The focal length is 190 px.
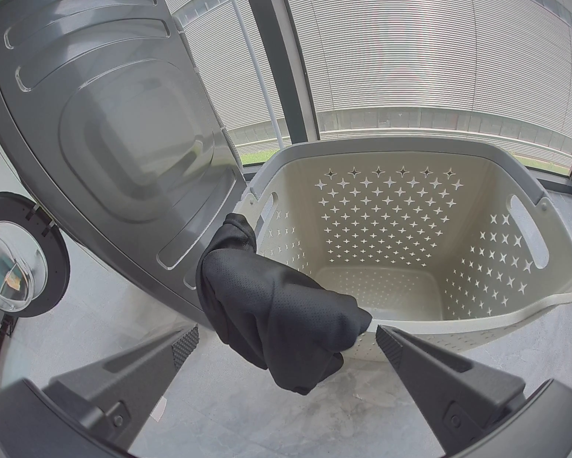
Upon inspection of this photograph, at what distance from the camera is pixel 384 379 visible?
306mm

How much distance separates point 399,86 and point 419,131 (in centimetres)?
20.0

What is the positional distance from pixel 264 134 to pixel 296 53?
1.228 feet

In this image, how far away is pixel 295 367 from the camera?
0.160m

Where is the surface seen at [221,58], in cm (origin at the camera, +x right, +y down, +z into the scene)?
(-25.6, -68.1, 58.5)

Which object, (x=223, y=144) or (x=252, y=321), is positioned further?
(x=223, y=144)

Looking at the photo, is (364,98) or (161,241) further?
(364,98)

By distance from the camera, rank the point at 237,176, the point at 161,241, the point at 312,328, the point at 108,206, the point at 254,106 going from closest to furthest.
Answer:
the point at 312,328
the point at 108,206
the point at 161,241
the point at 237,176
the point at 254,106

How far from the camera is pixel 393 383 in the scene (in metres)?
0.295

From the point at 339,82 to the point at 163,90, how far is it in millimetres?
603

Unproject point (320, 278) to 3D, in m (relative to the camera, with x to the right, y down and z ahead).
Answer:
(0.093, 0.134, 0.505)

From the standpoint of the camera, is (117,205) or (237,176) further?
(237,176)

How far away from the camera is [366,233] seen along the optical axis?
15.81 inches

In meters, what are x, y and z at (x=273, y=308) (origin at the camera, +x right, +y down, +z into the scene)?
(-0.008, 0.053, 0.123)

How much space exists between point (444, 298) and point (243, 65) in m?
0.982

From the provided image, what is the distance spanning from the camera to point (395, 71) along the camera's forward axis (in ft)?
1.623

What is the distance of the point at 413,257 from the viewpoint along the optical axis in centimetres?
40.4

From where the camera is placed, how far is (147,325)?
0.532m

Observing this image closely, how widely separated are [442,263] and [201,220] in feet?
1.814

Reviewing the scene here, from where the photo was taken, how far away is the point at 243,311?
0.135 metres

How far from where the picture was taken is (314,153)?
0.969 feet

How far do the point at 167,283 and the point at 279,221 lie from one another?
24.3cm

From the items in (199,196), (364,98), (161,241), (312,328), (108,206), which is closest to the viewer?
(312,328)
